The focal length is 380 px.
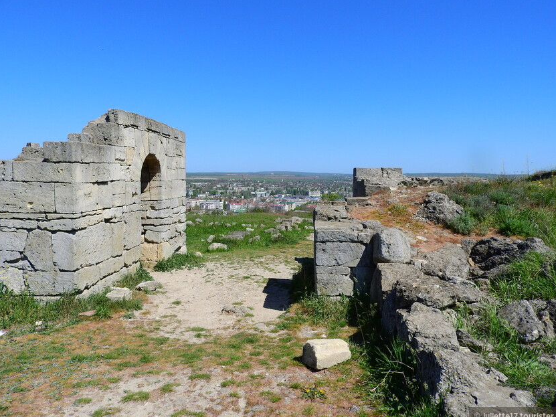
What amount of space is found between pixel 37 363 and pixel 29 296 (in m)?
2.42

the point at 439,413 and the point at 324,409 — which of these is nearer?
the point at 439,413

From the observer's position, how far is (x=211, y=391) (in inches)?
165

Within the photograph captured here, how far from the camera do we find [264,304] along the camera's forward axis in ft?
25.2

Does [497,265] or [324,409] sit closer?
[324,409]

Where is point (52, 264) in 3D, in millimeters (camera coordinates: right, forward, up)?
(-4079, 6780, -1017)

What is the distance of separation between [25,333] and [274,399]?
4.30 metres

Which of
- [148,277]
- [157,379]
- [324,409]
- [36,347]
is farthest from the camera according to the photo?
[148,277]

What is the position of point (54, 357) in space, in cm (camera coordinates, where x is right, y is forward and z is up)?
(-298, 501, -199)

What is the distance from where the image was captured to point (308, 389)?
13.6 ft

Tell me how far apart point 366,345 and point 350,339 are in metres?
0.31

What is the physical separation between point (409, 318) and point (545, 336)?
1280mm

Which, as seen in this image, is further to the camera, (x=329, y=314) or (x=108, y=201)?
(x=108, y=201)

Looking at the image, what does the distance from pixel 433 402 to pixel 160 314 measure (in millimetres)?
5370

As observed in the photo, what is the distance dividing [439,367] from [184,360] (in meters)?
3.24

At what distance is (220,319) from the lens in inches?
272

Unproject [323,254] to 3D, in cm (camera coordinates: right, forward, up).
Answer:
(78, 647, -78)

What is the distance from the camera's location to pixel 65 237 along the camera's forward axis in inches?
264

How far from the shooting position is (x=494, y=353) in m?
3.71

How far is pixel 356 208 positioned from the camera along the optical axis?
31.0 ft

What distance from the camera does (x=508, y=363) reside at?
3424 millimetres

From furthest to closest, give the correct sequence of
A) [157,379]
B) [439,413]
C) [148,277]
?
[148,277]
[157,379]
[439,413]

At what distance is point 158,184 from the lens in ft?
33.6
